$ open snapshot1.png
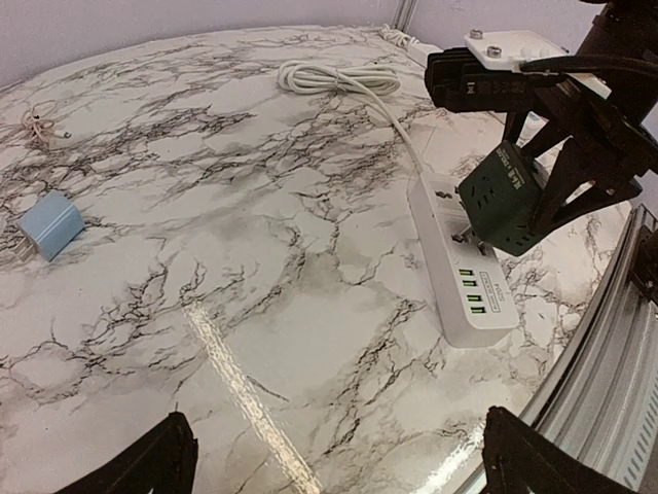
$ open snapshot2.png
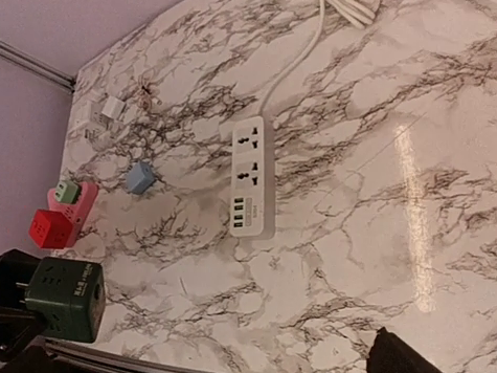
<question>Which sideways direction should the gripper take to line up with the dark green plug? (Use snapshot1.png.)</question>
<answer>Right</answer>
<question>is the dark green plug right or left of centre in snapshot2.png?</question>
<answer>Left</answer>
